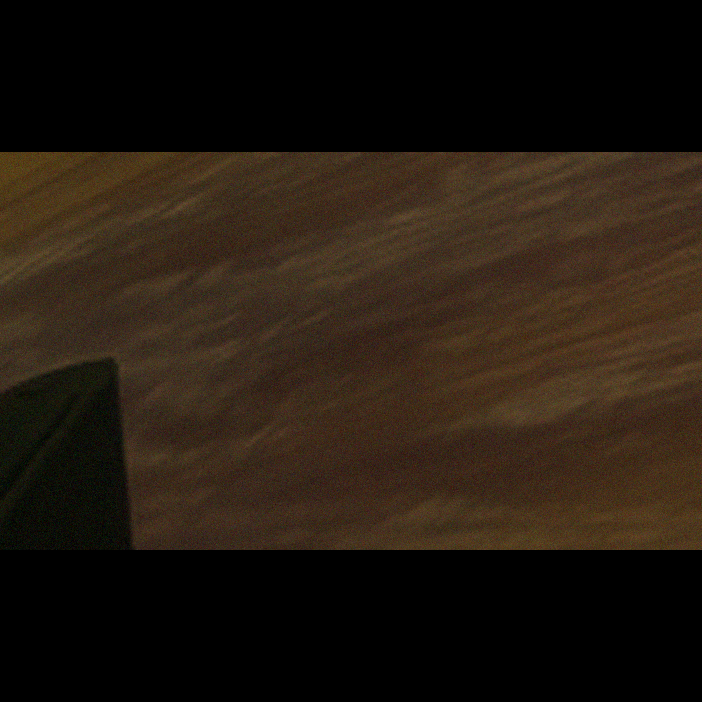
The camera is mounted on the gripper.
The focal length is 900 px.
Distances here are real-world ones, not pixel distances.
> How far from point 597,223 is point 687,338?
2.7 cm
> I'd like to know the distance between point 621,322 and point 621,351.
0.6 cm
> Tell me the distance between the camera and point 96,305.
15.0 cm
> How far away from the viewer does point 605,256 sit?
15.5 cm
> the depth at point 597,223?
15.9 cm
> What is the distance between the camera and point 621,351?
14.5 cm
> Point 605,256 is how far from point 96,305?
8.8 cm
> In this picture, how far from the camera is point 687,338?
14.6 cm
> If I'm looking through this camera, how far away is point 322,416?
13.9 cm
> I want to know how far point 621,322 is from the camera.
14.8 cm
